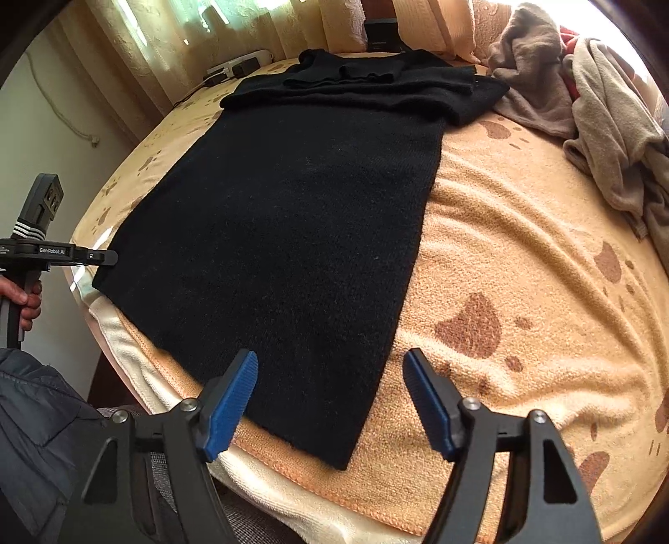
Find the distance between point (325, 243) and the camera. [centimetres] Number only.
16.4
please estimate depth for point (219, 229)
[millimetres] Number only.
194
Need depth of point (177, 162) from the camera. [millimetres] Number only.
282
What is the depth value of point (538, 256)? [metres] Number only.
0.133
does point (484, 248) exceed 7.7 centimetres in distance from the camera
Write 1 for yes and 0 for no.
1
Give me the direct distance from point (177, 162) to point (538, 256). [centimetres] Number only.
42.0
